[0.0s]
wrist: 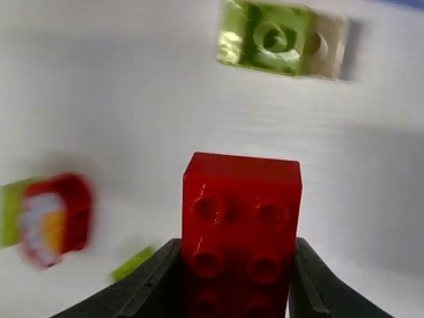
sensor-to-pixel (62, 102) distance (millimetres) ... 323
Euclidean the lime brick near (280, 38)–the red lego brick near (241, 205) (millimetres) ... 120
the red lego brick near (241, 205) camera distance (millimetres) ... 120
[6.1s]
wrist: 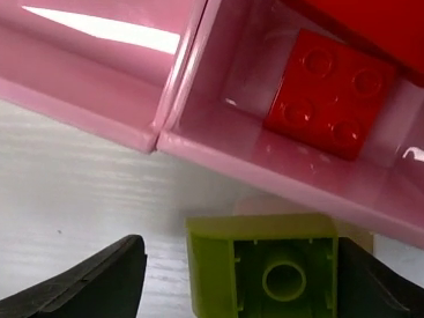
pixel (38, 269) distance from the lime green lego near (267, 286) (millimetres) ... 102
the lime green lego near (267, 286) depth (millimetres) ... 129
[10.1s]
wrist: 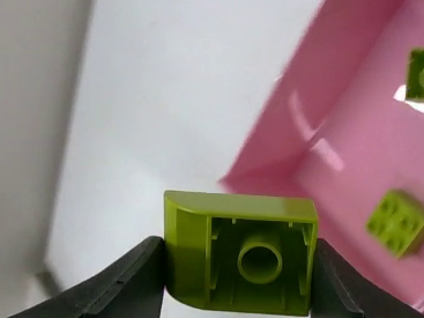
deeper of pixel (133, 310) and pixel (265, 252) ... pixel (265, 252)
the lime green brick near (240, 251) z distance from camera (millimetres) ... 128
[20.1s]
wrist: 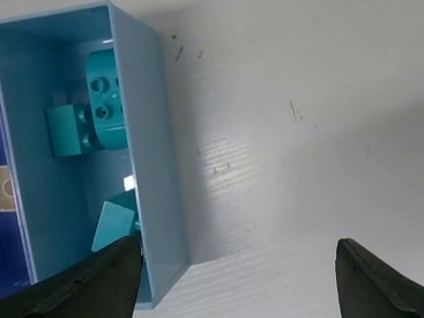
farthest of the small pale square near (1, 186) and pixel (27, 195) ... small pale square near (1, 186)
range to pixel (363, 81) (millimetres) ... 285
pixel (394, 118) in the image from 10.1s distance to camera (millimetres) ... 291
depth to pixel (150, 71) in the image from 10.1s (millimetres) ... 517
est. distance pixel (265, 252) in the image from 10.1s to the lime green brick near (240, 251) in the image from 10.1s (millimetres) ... 11
